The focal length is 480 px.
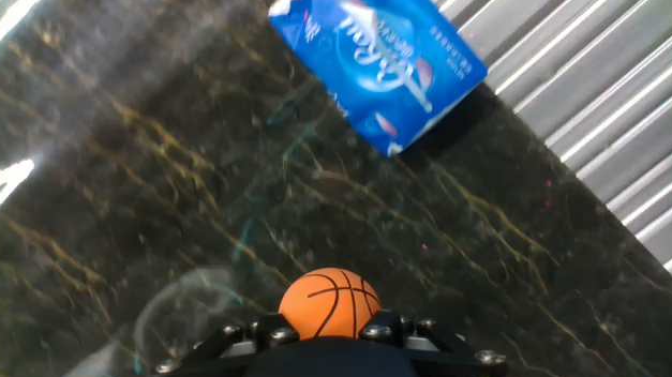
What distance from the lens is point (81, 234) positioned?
427mm

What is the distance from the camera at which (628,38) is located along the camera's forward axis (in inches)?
14.97

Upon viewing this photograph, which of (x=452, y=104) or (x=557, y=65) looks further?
(x=557, y=65)

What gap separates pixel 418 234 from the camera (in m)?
0.42

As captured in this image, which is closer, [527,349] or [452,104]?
[452,104]

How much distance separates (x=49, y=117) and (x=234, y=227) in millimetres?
176

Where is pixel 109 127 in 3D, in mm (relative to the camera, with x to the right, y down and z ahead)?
(-188, -50, 405)

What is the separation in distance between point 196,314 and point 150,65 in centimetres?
22.0

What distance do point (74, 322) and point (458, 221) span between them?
35.8 centimetres

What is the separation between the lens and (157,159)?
410 millimetres

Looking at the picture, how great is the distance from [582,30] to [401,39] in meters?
0.15

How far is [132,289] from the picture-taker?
43.8cm

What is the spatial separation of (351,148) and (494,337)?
8.46 inches

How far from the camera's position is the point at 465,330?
436mm

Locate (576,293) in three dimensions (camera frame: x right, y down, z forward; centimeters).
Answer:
(21.0, 9.2, 42.5)

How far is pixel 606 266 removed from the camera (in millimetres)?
418

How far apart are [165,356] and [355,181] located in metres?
0.24

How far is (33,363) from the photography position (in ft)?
1.50

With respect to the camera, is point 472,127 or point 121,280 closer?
point 472,127

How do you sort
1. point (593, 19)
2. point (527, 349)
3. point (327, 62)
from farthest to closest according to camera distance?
point (527, 349) > point (593, 19) > point (327, 62)

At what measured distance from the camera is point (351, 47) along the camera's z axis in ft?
1.10

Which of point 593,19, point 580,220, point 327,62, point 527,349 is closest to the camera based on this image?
point 327,62

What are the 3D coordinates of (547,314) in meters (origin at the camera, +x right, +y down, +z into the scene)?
(0.187, 0.111, 0.430)
